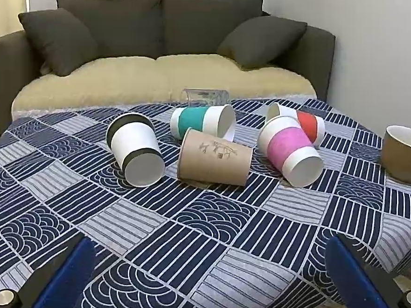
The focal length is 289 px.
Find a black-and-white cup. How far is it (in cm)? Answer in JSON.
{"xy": [136, 149], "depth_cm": 34.8}
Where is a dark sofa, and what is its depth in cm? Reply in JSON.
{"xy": [159, 51], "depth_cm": 136.5}
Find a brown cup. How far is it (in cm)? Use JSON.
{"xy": [215, 159], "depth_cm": 35.0}
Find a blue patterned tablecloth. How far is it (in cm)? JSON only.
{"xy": [164, 242], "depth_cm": 27.9}
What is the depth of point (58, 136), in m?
0.489
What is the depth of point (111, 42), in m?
1.237
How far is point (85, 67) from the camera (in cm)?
105.2
